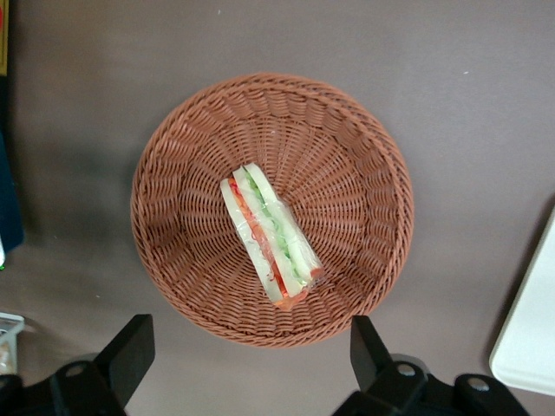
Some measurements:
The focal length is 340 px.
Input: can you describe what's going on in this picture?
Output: a round brown wicker basket sits on a plain grey surface with a wrapped sandwich inside it. two black gripper fingers reach in from the bottom edge. parts of a few other objects show at the sides, including something white on the right and something dark blue on the left.
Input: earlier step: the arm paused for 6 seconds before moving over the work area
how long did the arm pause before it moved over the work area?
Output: it paused for 6 seconds.
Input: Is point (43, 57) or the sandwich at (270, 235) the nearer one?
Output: The sandwich at (270, 235).
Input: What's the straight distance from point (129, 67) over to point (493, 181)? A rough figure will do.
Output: 0.42 m.
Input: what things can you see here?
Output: a woven basket, a wrapped sandwich, black gripper fingers, a grey surface, and partly visible white and blue objects
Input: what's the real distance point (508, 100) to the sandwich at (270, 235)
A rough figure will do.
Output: 0.29 m.
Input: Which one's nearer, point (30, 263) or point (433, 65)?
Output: Point (433, 65).
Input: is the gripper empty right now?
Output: yes, there's nothing between its fingers.
